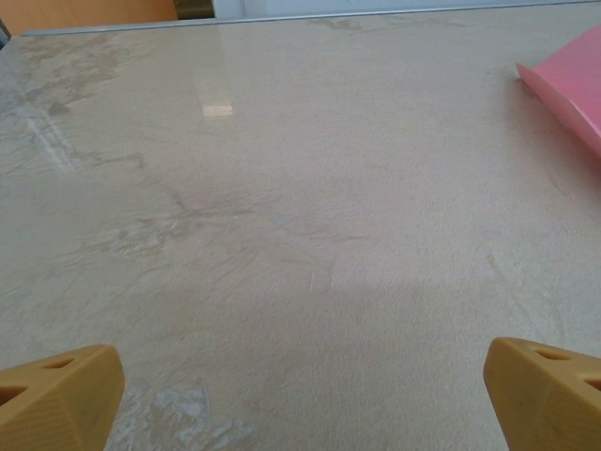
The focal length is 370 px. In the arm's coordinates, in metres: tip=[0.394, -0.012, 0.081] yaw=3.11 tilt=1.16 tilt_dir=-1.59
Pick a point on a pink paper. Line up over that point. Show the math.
Pink paper: at (566, 80)
Going straight down, the gripper lands at: (304, 417)
Offset right in the image ≈ 0.182 m
Offset up in the image ≈ 0.202 m
Image right, in the arm's axes = (cos(yaw), sin(yaw)) = (cos(3.11), sin(3.11)) = (-1.000, 0.032)
Image up, in the arm's axes = (-sin(yaw), cos(yaw)) = (-0.032, -1.000)
Move = offset right × image right + offset up × image up = 0.182 × (-1.000, 0.032) + 0.202 × (-0.032, -1.000) = (-0.188, -0.196) m
New position = tip + move = (0.394, -0.012) + (-0.188, -0.196) = (0.206, -0.208) m
Distance to move = √((-0.188)² + (-0.196)²) = 0.272 m
Lined up to begin with (within 0.02 m)? 0.272 ≥ 0.02, so no
